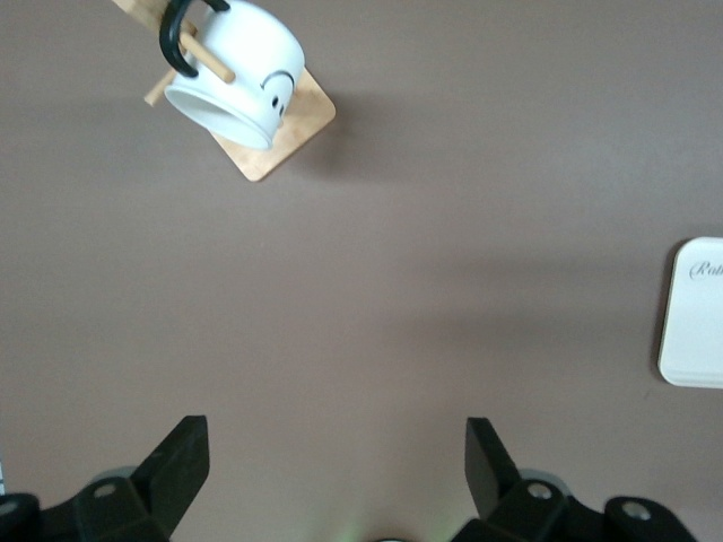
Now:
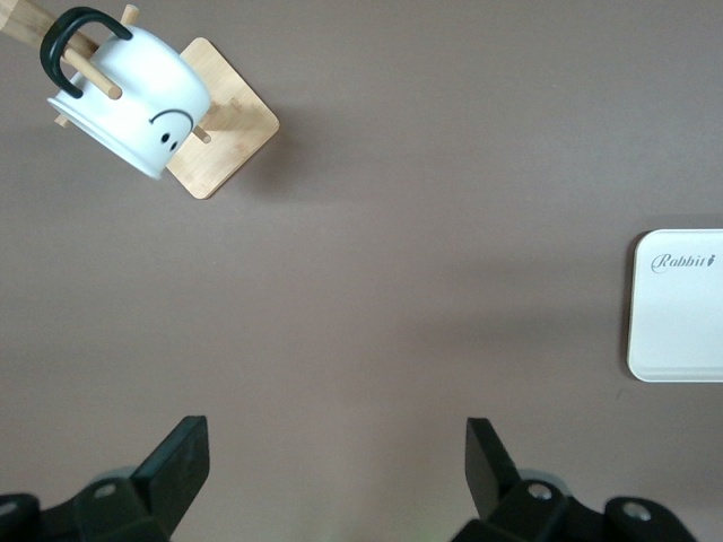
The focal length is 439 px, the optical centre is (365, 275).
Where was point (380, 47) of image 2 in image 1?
[440, 42]
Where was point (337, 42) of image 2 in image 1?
[398, 34]
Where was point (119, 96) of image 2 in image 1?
[230, 79]
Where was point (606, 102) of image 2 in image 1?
[658, 109]
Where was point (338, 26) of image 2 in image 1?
[400, 18]
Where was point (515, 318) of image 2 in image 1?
[552, 316]
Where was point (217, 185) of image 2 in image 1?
[270, 169]
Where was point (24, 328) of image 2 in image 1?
[72, 296]
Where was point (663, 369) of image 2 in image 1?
[693, 374]
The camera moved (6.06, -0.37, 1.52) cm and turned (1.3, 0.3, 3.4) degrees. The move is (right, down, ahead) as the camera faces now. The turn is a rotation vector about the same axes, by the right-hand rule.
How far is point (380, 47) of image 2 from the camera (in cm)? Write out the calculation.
In image 1: (440, 42)
Lens distortion: small
Corrected for the turn = (440, 42) rotated by (-1.3, -0.3, -3.4) degrees = (423, 51)
Parallax in x = 423 - 380 = 43 px
Pixels from centre = 423 - 365 = 58 px
Depth = (focal length * move right - pixels from centre * move ahead) / parallax = (439 * 6.06 - 58 * 1.52) / 43 = (2660.34 - 88.16) / 43 = 2572.18 / 43 = 59.8 cm
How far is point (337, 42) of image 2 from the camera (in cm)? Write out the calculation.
In image 1: (398, 34)
Lens distortion: small
Corrected for the turn = (398, 34) rotated by (-1.3, -0.3, -3.4) degrees = (381, 45)
Parallax in x = 381 - 337 = 44 px
Pixels from centre = 381 - 365 = 16 px
Depth = (focal length * move right - pixels from centre * move ahead) / parallax = (439 * 6.06 - 16 * 1.52) / 44 = (2660.34 - 24.32) / 44 = 2636.02 / 44 = 59.9 cm
